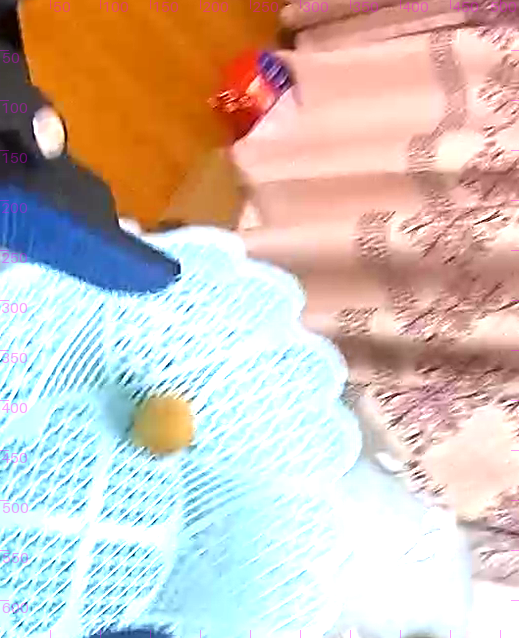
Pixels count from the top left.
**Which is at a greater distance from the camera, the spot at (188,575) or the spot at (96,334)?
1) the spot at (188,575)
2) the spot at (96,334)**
1

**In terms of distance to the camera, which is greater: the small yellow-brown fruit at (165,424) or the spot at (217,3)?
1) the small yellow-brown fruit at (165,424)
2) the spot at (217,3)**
2

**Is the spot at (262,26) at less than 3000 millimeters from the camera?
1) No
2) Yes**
2

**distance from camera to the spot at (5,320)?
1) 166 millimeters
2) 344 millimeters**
1

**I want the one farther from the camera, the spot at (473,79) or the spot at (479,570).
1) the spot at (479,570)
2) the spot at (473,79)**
2

